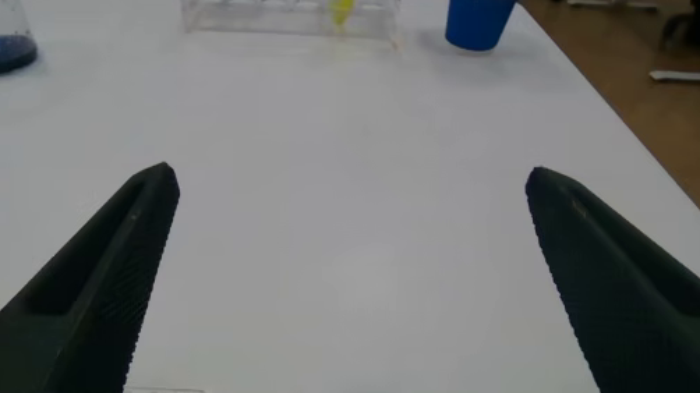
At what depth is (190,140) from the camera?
1.162ft

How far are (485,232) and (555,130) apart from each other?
15.9 centimetres

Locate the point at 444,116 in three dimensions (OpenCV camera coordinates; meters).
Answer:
(0.083, -0.072, 0.412)

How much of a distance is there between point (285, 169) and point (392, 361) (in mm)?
165

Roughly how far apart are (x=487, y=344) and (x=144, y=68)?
0.39 metres

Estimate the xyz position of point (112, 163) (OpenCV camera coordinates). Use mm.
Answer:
(-178, -24, 326)

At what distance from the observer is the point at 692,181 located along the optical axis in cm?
161.5

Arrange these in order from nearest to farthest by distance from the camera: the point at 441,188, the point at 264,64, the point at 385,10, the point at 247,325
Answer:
the point at 247,325
the point at 441,188
the point at 264,64
the point at 385,10

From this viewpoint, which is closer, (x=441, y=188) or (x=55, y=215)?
(x=55, y=215)

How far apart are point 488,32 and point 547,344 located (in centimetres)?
35.1

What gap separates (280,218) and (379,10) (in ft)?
1.09

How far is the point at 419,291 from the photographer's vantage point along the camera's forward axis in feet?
0.88

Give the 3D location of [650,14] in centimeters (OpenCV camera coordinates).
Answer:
(178.3, -108.4, 280.9)

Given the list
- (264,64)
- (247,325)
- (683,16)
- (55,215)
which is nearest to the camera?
(247,325)

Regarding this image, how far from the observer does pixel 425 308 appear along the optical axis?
26.0 cm

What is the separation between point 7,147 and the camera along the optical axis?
1.074ft

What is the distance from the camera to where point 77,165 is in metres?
0.32

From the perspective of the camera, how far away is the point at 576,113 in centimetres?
43.6

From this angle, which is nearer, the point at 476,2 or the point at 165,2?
the point at 476,2

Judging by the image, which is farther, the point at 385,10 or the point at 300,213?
the point at 385,10

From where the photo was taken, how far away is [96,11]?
52.0 centimetres

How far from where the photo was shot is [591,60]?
2261mm

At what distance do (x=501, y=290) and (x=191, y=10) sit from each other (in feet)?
1.47
